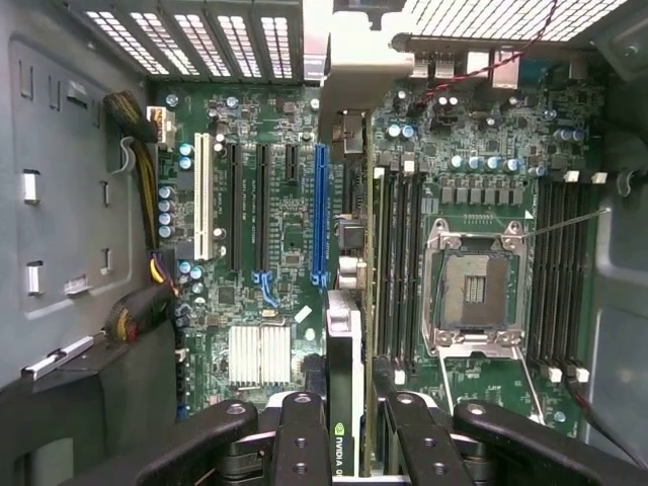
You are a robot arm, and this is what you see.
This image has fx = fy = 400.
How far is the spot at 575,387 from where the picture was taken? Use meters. about 0.289 meters
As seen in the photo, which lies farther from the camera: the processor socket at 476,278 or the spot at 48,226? the processor socket at 476,278
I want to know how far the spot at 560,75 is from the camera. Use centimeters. about 27.3 centimeters
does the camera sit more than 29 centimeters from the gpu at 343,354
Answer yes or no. no
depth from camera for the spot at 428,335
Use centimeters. about 29.5 centimeters
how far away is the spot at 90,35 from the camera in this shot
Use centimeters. about 20.1 centimeters
